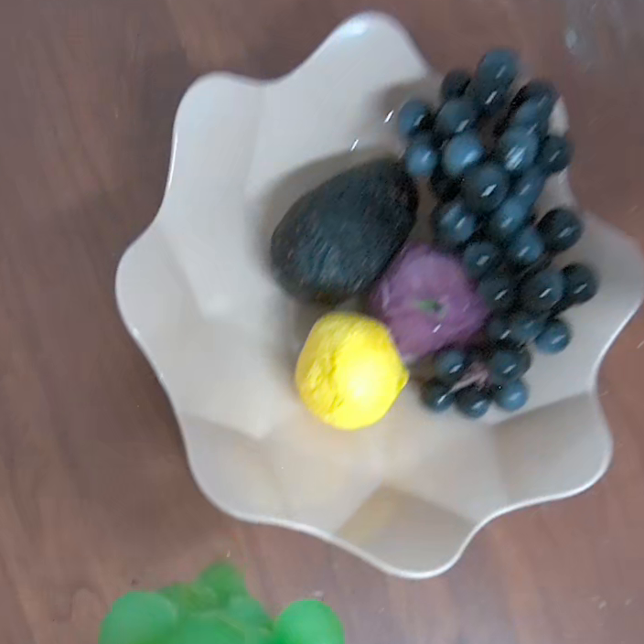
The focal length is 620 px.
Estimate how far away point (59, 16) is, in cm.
36.0
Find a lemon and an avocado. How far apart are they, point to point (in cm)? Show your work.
Lemon: at (349, 376), depth ≈ 29.9 cm
Avocado: at (343, 230), depth ≈ 29.9 cm
Offset across the image ≈ 6.6 cm
Depth offset = 29.9 − 29.9 = 0.0 cm
Straight-line distance = √(offset across the image² + depth offset²) = √(6.6² + 0.0²) = 6.6 cm
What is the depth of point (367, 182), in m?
0.31
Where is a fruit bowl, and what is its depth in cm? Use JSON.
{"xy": [392, 490], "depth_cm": 32.3}
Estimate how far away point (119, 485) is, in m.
0.33
